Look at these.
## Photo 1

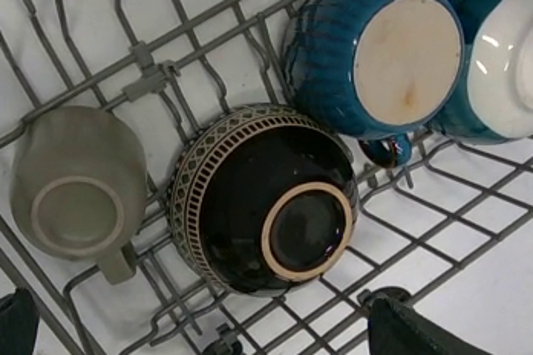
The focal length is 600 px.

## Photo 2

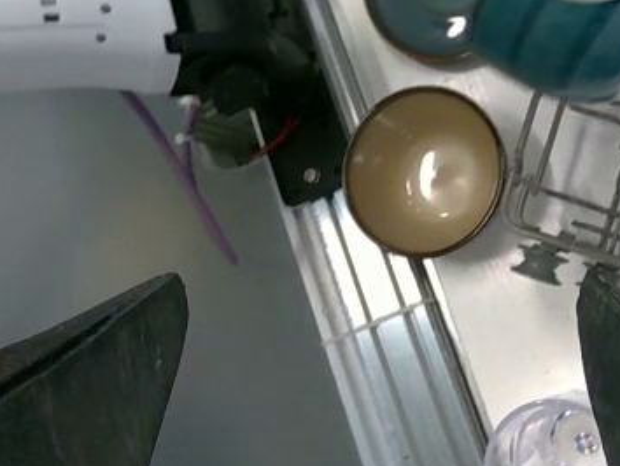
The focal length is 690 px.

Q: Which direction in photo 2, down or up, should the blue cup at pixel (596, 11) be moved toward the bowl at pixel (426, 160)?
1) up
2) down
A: 2)
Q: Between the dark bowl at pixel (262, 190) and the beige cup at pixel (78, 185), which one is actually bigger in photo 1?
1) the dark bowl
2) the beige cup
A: 1)
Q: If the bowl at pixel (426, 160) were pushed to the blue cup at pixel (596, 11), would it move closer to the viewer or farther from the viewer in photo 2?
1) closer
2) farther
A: 1)
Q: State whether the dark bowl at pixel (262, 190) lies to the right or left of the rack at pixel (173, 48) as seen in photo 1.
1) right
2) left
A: 1)
